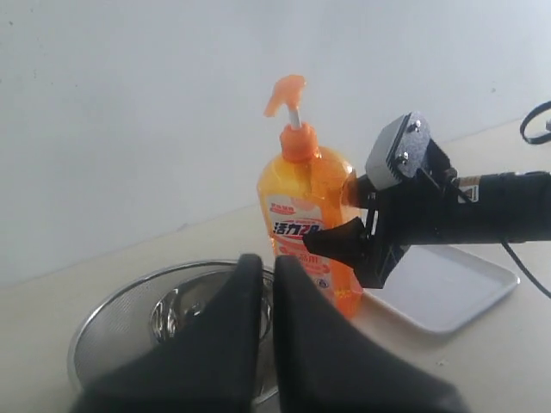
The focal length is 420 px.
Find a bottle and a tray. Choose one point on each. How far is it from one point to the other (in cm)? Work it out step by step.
Bottle: at (303, 184), depth ~ 39.2 cm
Tray: at (441, 286), depth ~ 53.0 cm
Difference in the image plane ~ 22.0 cm
Depth difference = 53.0 - 39.2 = 13.8 cm
Distance = sqrt(difference in the image plane**2 + depth difference**2) = sqrt(22.0**2 + 13.8**2) = 26.0 cm
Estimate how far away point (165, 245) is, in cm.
66.0
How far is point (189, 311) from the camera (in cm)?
41.6
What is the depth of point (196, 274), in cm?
44.8
